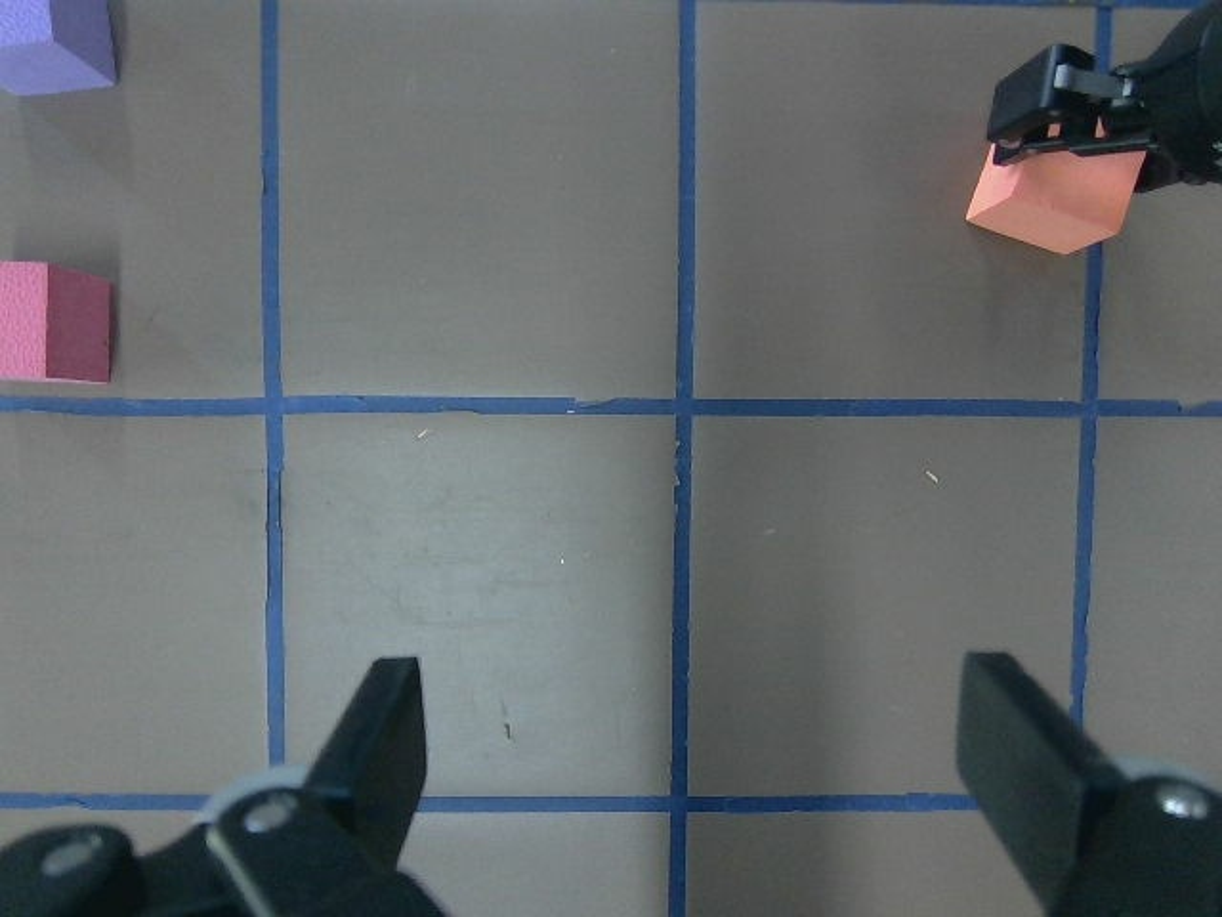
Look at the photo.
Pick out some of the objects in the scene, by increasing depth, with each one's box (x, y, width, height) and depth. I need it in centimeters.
purple cube: [0, 0, 116, 96]; 45.7 cm
pink cube: [0, 262, 113, 120]; 47.0 cm

